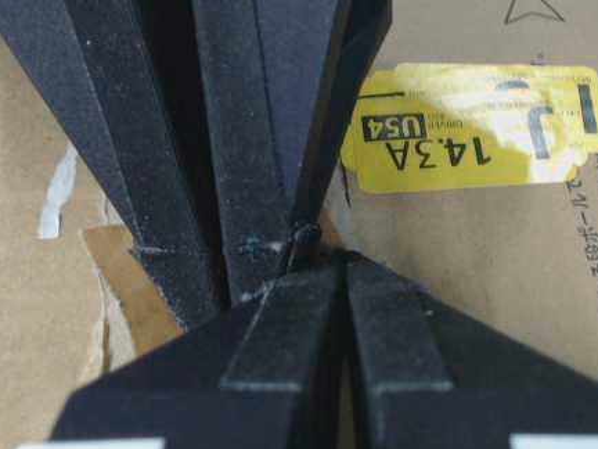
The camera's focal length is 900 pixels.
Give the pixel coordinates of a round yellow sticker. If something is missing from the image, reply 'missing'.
missing
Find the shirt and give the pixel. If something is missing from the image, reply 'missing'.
missing
